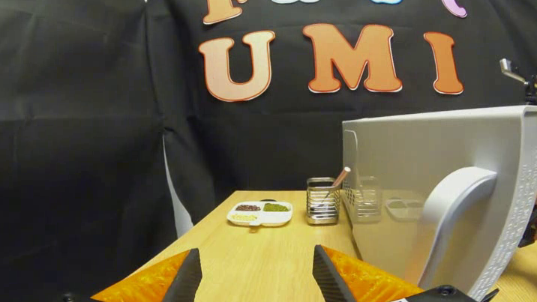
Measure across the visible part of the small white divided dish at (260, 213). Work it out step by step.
Actual span ~ 16.3 cm
Edge pixels: (229, 212), (292, 214)
Span in the image = sqrt((292 - 229)**2 + (214 - 212)**2) = 63 px
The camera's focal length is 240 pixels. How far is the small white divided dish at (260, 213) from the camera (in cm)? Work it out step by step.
Depth = focal length * actual span / span in the image = 240 * 16.3 / 63 = 62.1 cm
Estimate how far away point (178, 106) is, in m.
1.004
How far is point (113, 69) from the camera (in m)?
0.736
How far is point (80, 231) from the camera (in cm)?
53.7
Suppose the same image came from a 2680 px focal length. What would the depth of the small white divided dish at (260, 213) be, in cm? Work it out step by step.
Depth = focal length * actual span / span in the image = 2680 * 16.3 / 63 = 693.4 cm
